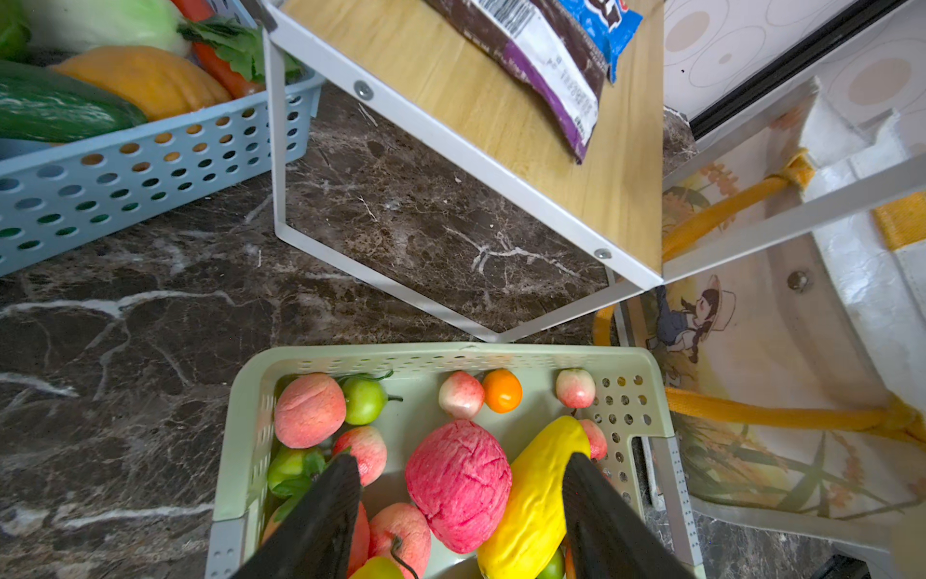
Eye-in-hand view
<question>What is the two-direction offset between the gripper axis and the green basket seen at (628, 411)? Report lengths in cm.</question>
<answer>14.8 to the right; 12.3 down</answer>
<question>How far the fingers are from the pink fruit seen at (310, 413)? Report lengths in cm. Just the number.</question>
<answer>12.1</answer>
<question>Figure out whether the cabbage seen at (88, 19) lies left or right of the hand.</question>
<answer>left</answer>
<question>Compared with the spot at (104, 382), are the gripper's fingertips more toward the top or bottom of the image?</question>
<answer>bottom</answer>
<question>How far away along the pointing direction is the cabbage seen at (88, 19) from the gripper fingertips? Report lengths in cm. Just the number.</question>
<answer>17.3</answer>
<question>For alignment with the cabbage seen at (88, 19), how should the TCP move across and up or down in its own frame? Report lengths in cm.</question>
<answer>21.1 to the left; 13.5 up</answer>
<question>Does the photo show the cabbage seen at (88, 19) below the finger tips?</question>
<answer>no</answer>
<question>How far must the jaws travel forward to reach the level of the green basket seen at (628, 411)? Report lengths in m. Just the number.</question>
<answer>0.141</answer>
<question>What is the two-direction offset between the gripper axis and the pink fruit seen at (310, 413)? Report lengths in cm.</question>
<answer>8.2 to the left; 5.1 down</answer>
